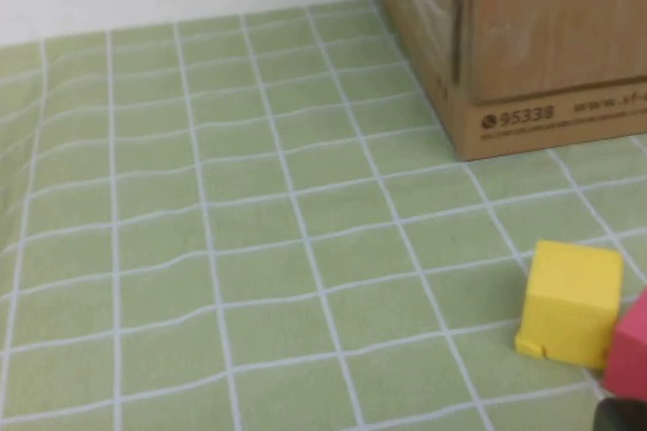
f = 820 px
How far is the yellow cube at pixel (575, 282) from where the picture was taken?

34 cm, roughly.

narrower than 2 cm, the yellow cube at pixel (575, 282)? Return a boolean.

False

